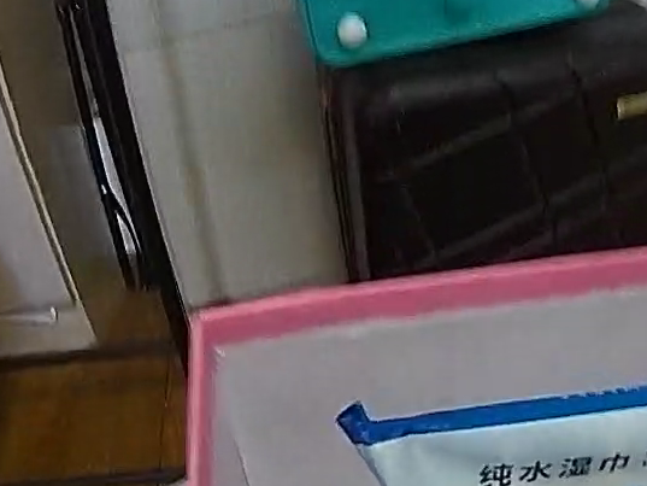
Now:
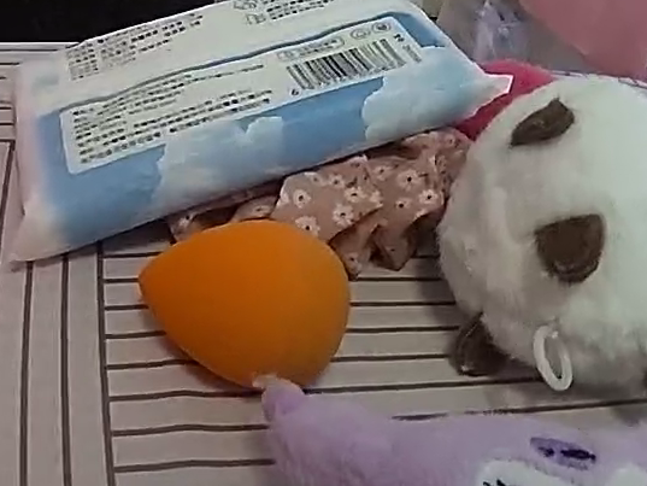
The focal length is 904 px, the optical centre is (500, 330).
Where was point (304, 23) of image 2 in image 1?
out of view
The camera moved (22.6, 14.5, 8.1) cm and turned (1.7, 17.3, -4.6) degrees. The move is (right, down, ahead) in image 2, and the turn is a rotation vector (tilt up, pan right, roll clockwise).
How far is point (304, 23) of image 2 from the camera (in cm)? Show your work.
Match in image 1: out of view, so can't triangulate
Depth ≈ 27.4 cm
